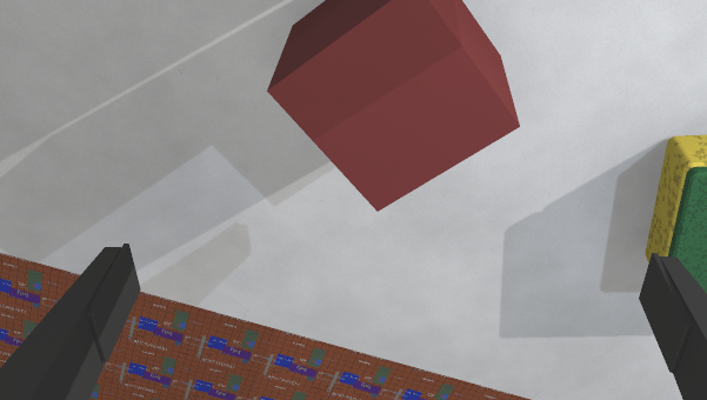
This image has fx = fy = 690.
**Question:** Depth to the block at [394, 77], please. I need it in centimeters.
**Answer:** That's 21.5 centimeters.

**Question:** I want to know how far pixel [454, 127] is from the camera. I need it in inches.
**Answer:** It's roughly 8.8 inches from the lens.

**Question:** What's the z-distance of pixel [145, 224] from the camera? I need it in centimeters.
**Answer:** Looks like 33.0 centimeters.

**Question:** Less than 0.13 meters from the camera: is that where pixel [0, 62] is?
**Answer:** No.

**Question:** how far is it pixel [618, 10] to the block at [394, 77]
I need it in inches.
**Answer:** About 4.0 inches, straight-line.

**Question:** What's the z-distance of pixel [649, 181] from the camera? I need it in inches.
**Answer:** Maybe 11.7 inches.

